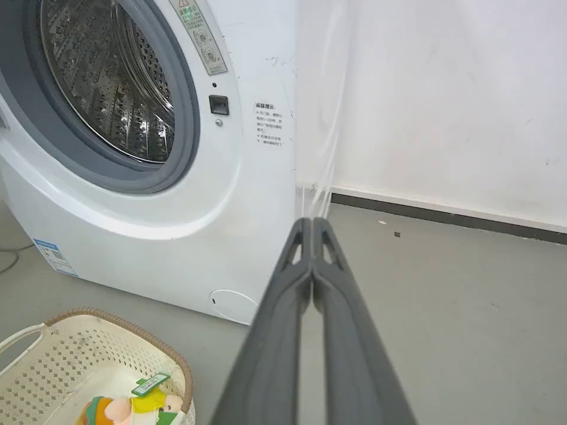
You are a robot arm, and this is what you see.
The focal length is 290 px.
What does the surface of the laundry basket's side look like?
It is dotted with rows of small holes.

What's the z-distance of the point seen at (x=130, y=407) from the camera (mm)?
Around 451 millimeters

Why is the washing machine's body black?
It isn't black; it's white.

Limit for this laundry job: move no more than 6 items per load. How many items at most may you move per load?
6 items

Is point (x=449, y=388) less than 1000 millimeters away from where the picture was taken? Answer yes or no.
Yes

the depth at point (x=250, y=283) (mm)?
Around 519 millimeters

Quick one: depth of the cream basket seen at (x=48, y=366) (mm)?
Around 508 millimeters

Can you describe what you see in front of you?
A white front-loading washing machine stands on a grey floor with its round opening showing a metal drum. A light-coloured basket with a few colourful items sits at the lower left, and a plain white wall is behind. My grey gripper fingers reach in from the bottom of the view.

